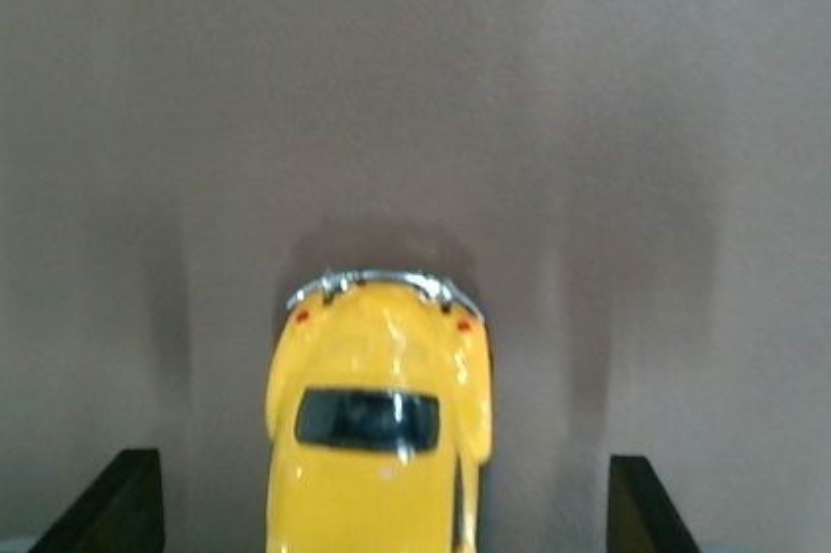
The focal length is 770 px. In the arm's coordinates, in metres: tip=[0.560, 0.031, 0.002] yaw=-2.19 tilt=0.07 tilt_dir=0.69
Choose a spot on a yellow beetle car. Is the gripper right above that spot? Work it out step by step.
Yellow beetle car: pixel (373, 496)
Going straight down, the gripper lands at: (391, 471)
Gap right in the image ≈ 0.000 m
Gap up in the image ≈ 0.009 m (measured in the arm's xy plane; from this camera angle, the point appears below the landing spot)
Image right, in the arm's axes = (cos(yaw), sin(yaw)) = (cos(-2.19), sin(-2.19)) = (-0.580, -0.814)
Image up, in the arm's axes = (-sin(yaw), cos(yaw)) = (0.814, -0.580)
Move = gap right · image right + gap up · image up = 0.000 · (-0.580, -0.814) + 0.009 · (0.814, -0.580) = (0.007, -0.005) m
New position = tip + move = (0.560, 0.031) + (0.007, -0.005) = (0.567, 0.026) m
Distance to move = √(0.007² + (-0.005)²) = 0.009 m
Lined up (within 0.02 m)? 0.009 < 0.02, so yes
